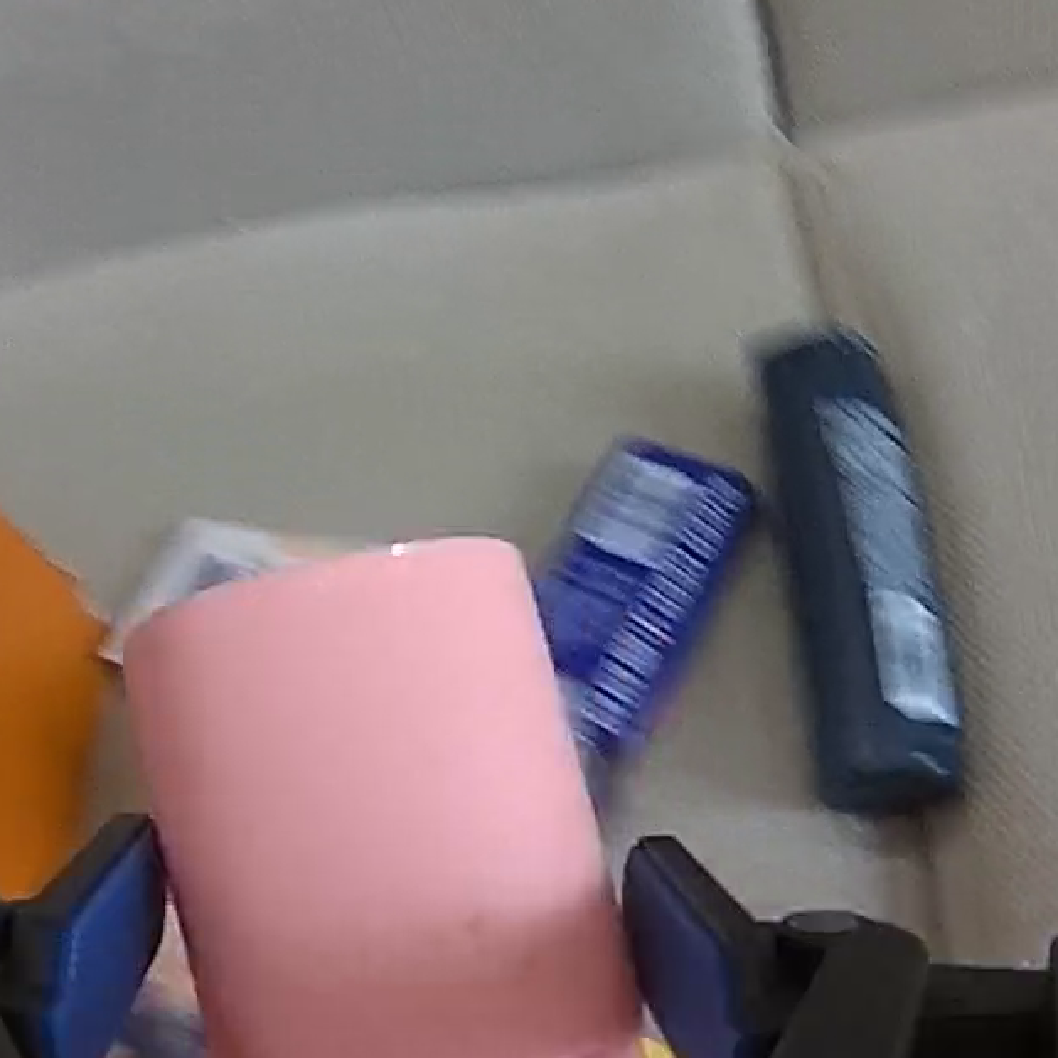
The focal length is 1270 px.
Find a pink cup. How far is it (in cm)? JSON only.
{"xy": [369, 836], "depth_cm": 11.7}
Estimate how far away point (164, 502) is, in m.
0.414
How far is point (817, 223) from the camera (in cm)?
38.8
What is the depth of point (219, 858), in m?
0.119
